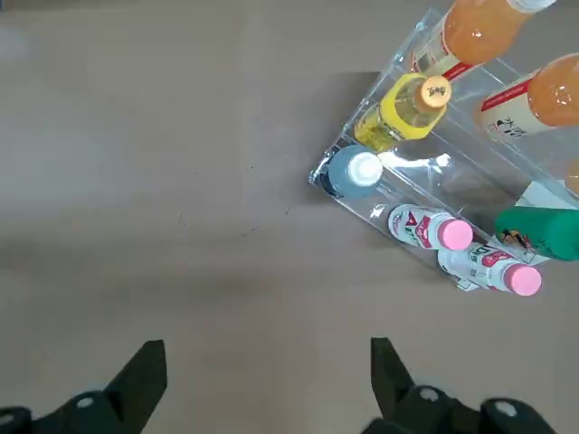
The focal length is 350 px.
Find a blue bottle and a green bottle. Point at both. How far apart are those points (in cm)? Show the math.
Blue bottle: pixel (355, 169), depth ≈ 40.7 cm
Green bottle: pixel (545, 231), depth ≈ 43.4 cm
Offset across the image ≈ 25.4 cm
Depth offset = 43.4 - 40.7 = 2.7 cm
Straight-line distance = sqrt(offset across the image^2 + depth offset^2) = sqrt(25.4^2 + 2.7^2) = 25.5 cm
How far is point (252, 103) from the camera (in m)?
0.614
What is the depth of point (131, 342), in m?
0.645
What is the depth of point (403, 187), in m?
0.569
